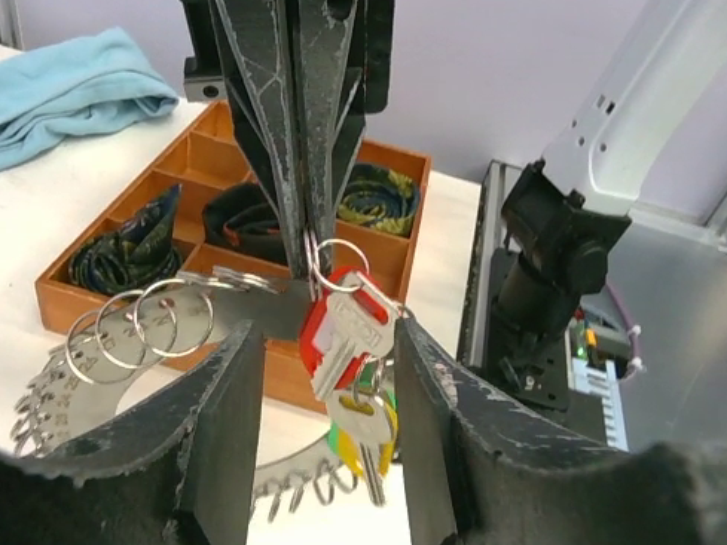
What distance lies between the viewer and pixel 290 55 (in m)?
0.166

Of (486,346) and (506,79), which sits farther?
(506,79)

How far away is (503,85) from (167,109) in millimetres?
408

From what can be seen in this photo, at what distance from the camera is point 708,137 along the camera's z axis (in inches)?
27.60

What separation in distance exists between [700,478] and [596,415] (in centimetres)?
47.9

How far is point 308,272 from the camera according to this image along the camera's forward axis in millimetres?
177

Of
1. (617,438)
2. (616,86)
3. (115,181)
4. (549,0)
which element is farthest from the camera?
(549,0)

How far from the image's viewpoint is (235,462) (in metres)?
0.101

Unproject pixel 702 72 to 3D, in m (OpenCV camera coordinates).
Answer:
(0.214, -0.127, 0.370)

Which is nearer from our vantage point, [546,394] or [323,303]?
[323,303]

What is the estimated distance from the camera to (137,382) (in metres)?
0.409

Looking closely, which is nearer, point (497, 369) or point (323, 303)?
point (323, 303)

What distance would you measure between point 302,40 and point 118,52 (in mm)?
618

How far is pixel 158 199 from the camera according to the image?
1.408 feet

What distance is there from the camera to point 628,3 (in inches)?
24.88

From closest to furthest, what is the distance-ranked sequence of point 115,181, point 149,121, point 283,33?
point 283,33, point 115,181, point 149,121

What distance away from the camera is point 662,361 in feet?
1.778

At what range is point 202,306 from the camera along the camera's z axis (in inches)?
6.89

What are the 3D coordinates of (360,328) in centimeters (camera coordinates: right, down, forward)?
(-0.1, 1.7, 17.2)

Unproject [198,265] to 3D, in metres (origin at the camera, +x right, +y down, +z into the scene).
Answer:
(-0.134, -0.006, 0.464)

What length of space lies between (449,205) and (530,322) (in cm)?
22.1

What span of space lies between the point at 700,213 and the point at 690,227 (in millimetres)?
30

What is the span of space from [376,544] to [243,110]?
277 mm
